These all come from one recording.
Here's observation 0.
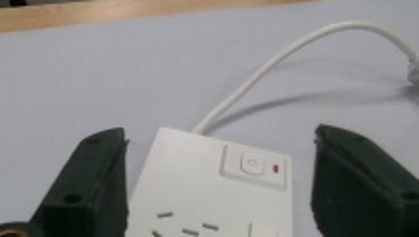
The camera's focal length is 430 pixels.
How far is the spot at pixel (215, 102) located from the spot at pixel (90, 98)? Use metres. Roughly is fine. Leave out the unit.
0.10
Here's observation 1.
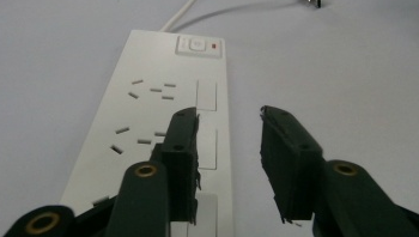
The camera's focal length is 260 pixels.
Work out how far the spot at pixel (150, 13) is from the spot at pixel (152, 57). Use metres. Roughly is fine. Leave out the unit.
0.12
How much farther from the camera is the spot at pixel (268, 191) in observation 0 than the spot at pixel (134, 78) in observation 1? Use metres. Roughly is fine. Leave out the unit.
0.05
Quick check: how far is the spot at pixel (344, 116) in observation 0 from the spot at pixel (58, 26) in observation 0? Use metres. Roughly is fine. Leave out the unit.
0.27
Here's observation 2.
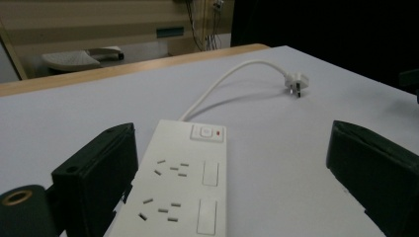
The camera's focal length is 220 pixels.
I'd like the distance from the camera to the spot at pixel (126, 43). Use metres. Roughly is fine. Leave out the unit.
1.40
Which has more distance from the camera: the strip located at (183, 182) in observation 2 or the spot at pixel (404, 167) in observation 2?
strip located at (183, 182) in observation 2
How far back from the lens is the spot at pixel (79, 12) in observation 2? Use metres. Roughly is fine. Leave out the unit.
1.16
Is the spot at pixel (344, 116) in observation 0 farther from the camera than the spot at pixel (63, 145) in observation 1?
Yes.
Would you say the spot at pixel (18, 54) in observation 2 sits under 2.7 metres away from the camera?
Yes.
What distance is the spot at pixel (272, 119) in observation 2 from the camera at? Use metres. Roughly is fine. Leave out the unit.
0.33
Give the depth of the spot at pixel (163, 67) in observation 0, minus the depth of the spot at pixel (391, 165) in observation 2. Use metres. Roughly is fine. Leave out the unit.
0.31
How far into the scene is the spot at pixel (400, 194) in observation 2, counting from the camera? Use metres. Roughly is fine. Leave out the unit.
0.06
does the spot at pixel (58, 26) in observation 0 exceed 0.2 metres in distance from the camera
Yes.
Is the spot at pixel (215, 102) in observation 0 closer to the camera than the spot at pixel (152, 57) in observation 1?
No.
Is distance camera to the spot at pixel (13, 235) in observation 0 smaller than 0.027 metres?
No.
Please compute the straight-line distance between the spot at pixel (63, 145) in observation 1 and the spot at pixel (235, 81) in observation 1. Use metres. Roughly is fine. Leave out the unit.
0.15
